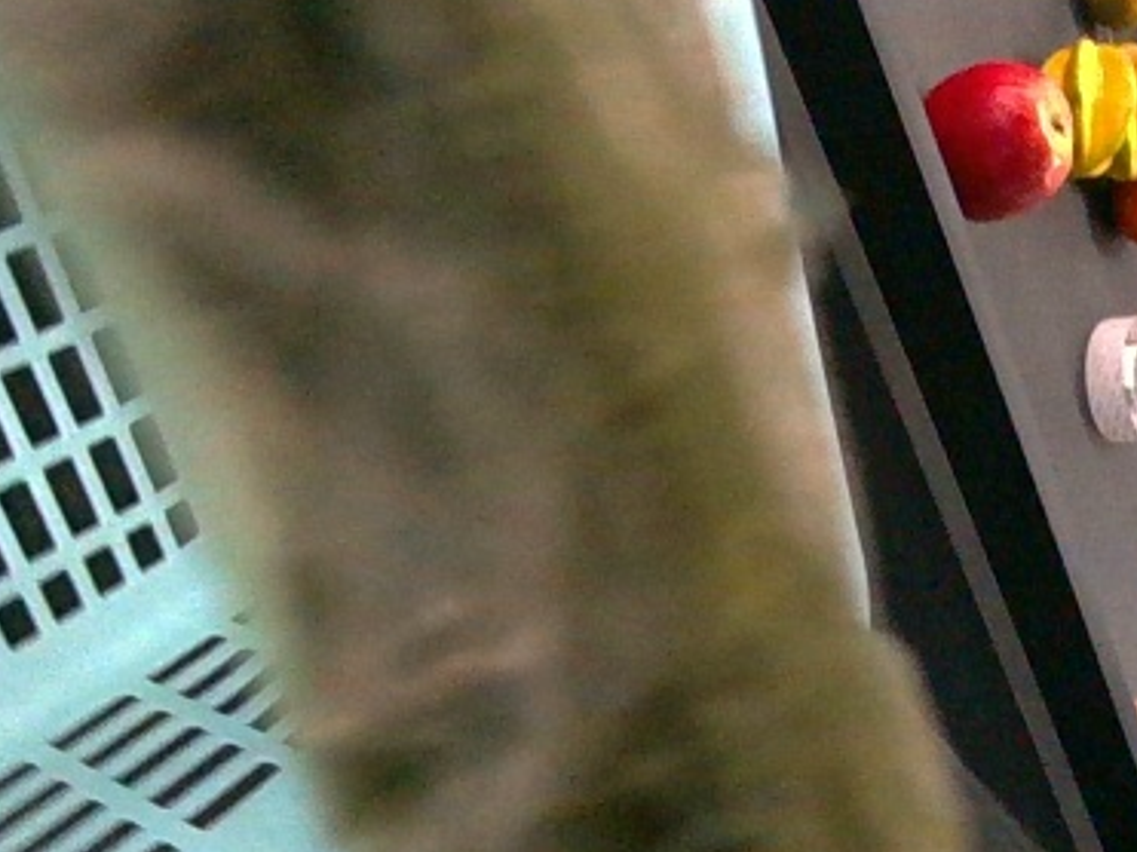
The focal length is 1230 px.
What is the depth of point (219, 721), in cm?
31.8
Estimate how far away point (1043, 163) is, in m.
0.75
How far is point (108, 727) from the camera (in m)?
0.33
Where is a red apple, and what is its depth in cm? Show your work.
Location: (1003, 121)
Edges: (983, 66), (1030, 206)
Size in pixels = √((1030 - 983)² + (206 - 66)²) = 148 px
Physical size ≈ 9.1 cm
Depth = focal length × physical size / size in pixels = 1230 × 9.1 / 148 = 75.6 cm
